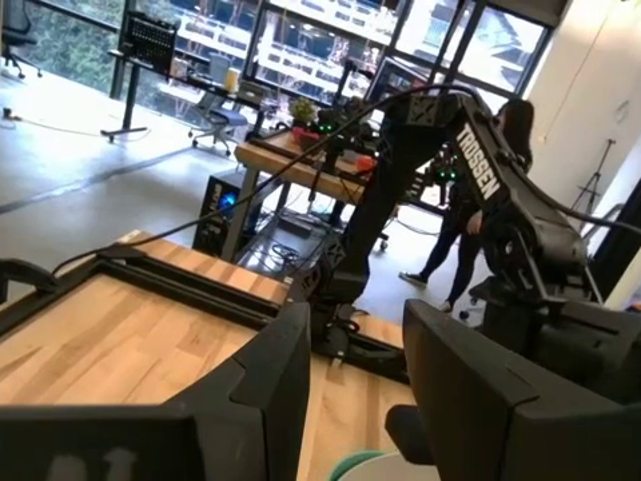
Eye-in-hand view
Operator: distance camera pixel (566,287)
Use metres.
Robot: 0.352
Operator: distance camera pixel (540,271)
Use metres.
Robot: 0.345
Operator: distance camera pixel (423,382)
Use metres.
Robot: 0.090
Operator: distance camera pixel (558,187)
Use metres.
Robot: 4.701
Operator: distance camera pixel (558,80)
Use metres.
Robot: 4.406
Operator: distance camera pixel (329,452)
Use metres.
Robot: 0.527
